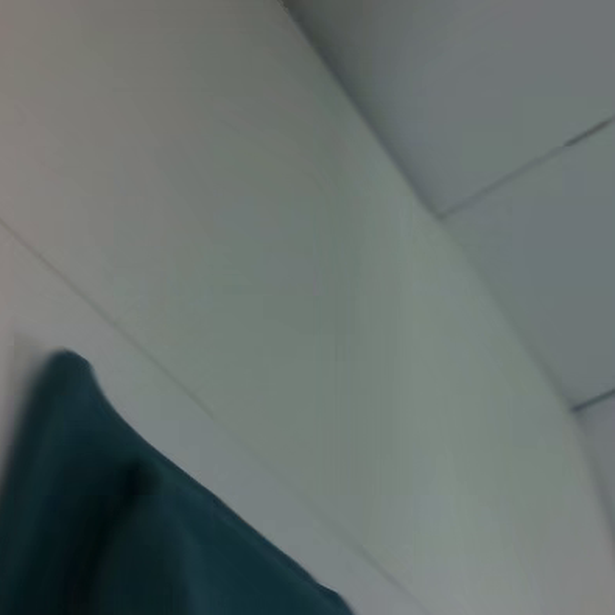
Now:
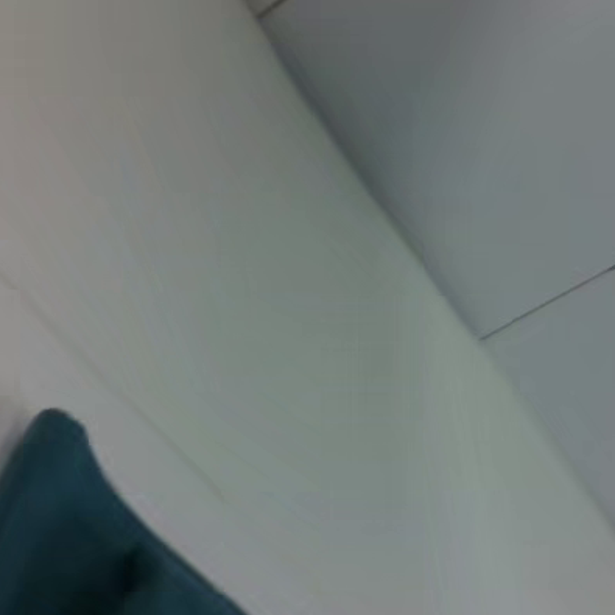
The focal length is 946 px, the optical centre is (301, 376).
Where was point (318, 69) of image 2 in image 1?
out of view
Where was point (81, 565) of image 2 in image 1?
[96, 479]
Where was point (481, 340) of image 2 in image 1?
[439, 218]
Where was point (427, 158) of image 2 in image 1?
[387, 41]
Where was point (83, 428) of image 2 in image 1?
[88, 364]
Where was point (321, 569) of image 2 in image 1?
[289, 459]
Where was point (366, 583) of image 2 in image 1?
[328, 467]
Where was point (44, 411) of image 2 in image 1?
[55, 351]
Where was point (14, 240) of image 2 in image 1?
[15, 194]
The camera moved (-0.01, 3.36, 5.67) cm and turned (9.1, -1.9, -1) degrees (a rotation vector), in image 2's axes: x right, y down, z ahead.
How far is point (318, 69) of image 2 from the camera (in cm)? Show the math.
In image 1: out of view, so can't triangulate
Depth: about 84.6 cm
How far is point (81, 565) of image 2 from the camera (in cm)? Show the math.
In image 1: (96, 479)
Lens distortion: small
Without the rotation = (96, 479) rotated by (-9.1, 1.9, 1) degrees = (120, 630)
Disparity in y = 630 - 565 = 65 px
Pixels from centre = 630 - 376 = 254 px
Depth = (focal length * move down - pixels from centre * move ahead) / disparity = (946 * 3.36 - 254 * 5.67) / 65 = (3178.56 - 1440.18) / 65 = 1738.38 / 65 = 26.7 cm
